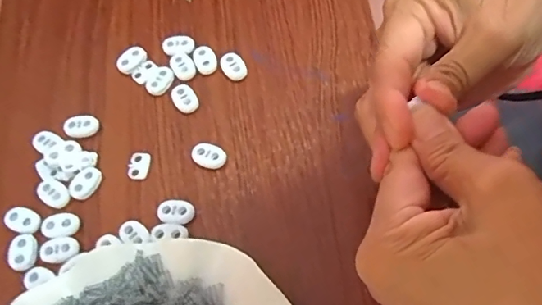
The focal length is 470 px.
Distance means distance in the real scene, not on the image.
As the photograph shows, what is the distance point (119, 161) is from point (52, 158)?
0.134 feet

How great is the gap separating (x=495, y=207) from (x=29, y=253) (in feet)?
0.90

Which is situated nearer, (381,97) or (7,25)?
(381,97)

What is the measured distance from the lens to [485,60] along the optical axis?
0.694 ft

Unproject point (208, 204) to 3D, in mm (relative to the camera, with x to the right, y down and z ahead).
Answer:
(-39, 33, 305)

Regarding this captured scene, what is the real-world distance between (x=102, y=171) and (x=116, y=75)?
0.08 metres

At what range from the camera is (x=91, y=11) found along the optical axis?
0.40m

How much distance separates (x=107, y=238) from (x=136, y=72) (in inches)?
4.92

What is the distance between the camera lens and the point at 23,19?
40.5 cm

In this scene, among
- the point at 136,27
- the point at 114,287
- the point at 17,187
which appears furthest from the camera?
the point at 136,27

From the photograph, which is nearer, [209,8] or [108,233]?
[108,233]

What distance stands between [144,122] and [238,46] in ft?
0.29

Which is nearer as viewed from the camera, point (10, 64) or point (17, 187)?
point (17, 187)

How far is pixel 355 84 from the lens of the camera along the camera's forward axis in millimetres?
328

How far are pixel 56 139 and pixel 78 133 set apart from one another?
14 mm

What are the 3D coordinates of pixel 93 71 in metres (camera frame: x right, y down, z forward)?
(-0.128, -0.058, 0.369)

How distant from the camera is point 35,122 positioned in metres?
0.35

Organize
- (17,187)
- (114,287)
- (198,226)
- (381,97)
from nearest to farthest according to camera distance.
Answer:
(381,97) < (114,287) < (198,226) < (17,187)

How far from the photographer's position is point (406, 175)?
0.19 m

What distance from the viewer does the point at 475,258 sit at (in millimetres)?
148

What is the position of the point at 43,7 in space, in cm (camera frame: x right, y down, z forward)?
(-17.6, -11.2, 40.7)

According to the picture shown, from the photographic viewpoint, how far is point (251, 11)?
376mm

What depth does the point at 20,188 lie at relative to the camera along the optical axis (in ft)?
1.09
